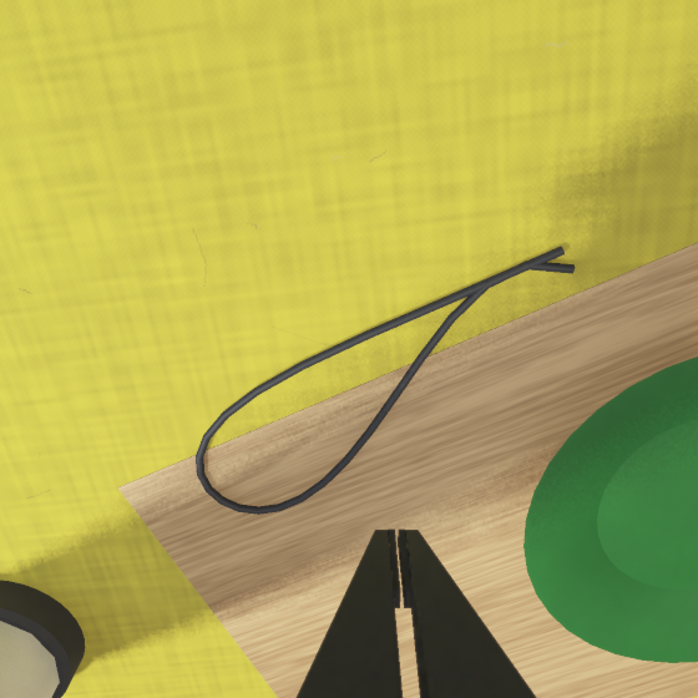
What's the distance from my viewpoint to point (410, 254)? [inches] ~9.6 in.
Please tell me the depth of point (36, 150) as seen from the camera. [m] ~0.227 m.
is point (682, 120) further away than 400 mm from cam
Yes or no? No.
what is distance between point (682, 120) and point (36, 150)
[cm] ~26.5 cm.
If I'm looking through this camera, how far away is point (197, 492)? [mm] ~292 mm.
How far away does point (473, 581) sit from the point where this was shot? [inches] ~12.4 in.
